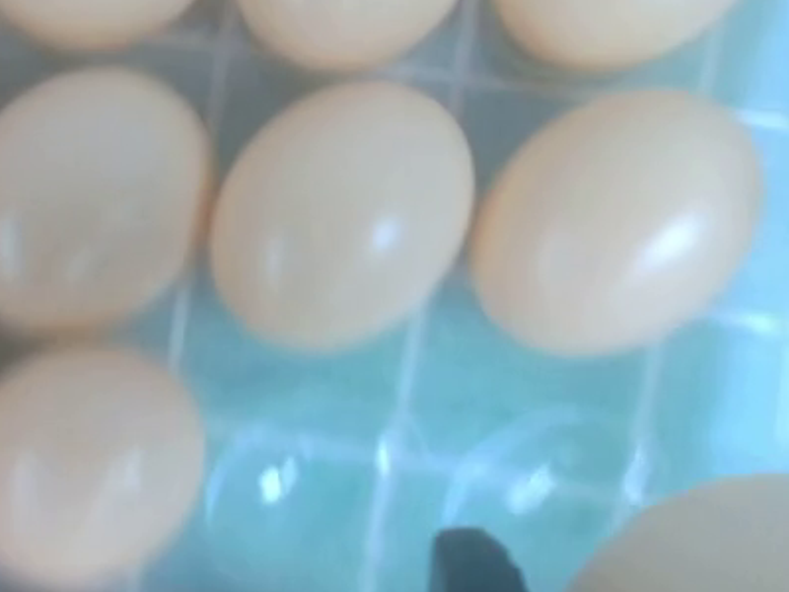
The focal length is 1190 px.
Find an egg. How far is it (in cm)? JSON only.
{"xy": [618, 225], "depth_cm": 20.4}
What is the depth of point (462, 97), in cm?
23.8
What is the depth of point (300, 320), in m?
0.214
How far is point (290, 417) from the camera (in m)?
0.250
